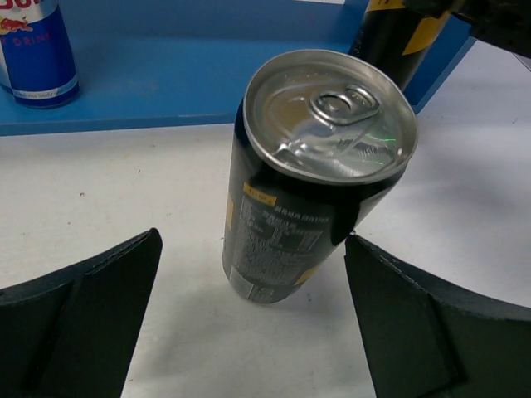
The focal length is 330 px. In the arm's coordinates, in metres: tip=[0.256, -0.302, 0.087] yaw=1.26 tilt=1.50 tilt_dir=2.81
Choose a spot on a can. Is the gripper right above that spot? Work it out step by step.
Can: at (325, 143)
Going straight down, the gripper lands at: (251, 239)
Error right in the picture ≈ 0.006 m
Error up in the picture ≈ -0.005 m (as if seen from straight overhead; perspective puts the point's pixel above the landing spot)
Picture right, in the arm's axes = (cos(yaw), sin(yaw)) = (cos(1.26), sin(1.26)) = (0.306, 0.952)
Picture up, in the arm's axes = (-sin(yaw), cos(yaw)) = (-0.952, 0.306)
Move = error right × picture right + error up × picture up = 0.006 × (0.306, 0.952) + (-0.005) × (-0.952, 0.306) = (0.007, 0.004) m
Goal = tip + move = (0.256, -0.302) + (0.007, 0.004) = (0.263, -0.298) m
Distance to move = √(0.007² + 0.004²) = 0.008 m
Lined up (within 0.02 m)? 0.008 < 0.02, so yes
